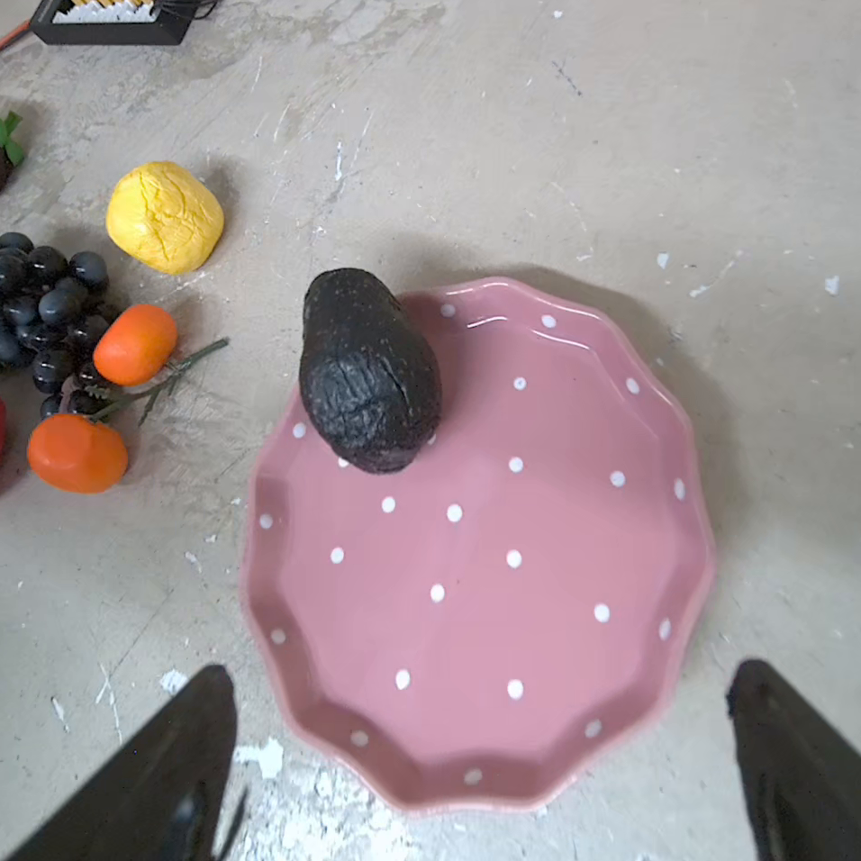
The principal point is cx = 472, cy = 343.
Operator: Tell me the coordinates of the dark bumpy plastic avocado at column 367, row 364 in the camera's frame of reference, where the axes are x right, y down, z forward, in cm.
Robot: (-4.2, 0.5, 23.4)
